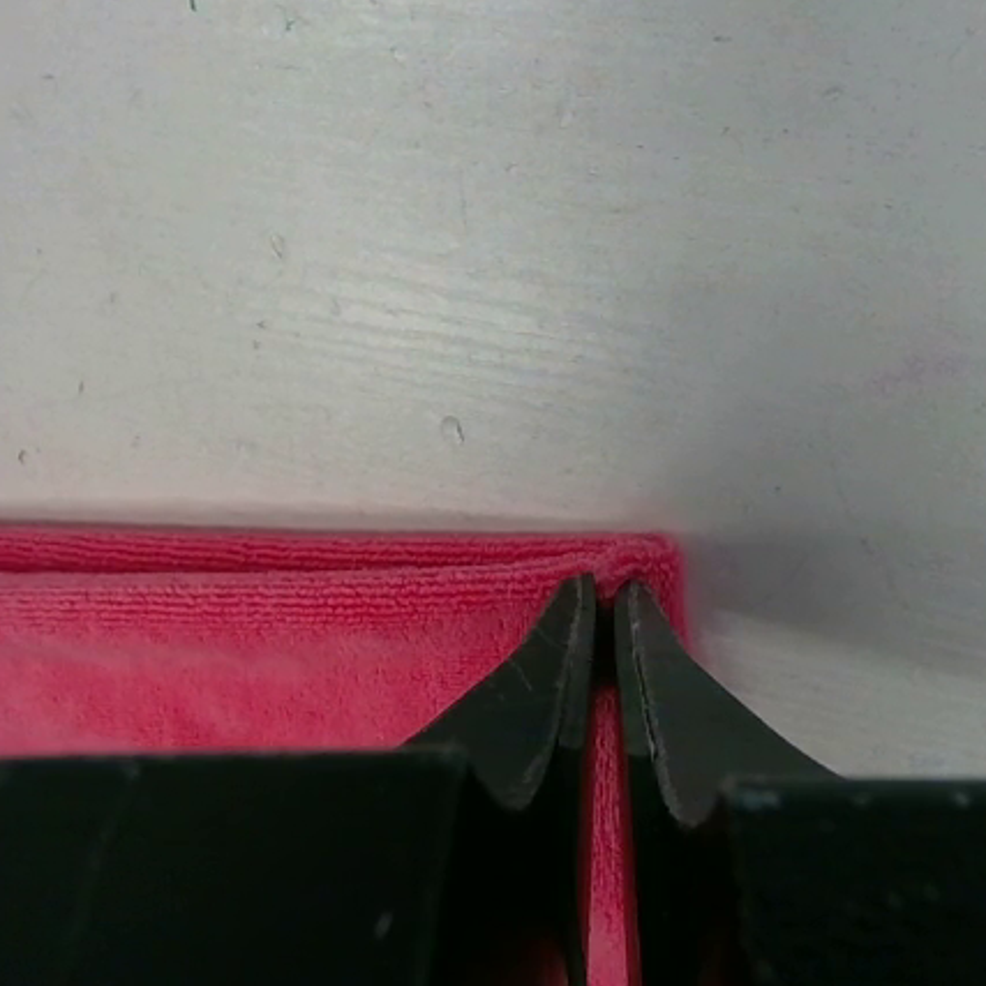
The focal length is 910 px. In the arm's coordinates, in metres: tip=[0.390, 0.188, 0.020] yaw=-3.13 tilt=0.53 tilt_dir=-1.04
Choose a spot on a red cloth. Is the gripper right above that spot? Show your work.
Red cloth: at (8, 640)
Spot straight below the gripper: (622, 573)
Error right in the picture ≈ -0.134 m
Error up in the picture ≈ -0.030 m
Picture right, in the arm's axes = (cos(yaw), sin(yaw)) = (cos(-3.13), sin(-3.13)) = (-1.000, -0.012)
Picture up, in the arm's axes = (-sin(yaw), cos(yaw)) = (0.012, -1.000)
Move = error right * picture right + error up * picture up = -0.134 * (-1.000, -0.012) + (-0.030) * (0.012, -1.000) = (0.134, 0.032) m
Goal = tip + move = (0.390, 0.188) + (0.134, 0.032) = (0.524, 0.220) m
Length of the move = sqrt(0.134^2 + 0.032^2) = 0.138 m
Lined up (within 0.02 m)? 0.138 >= 0.02, so no
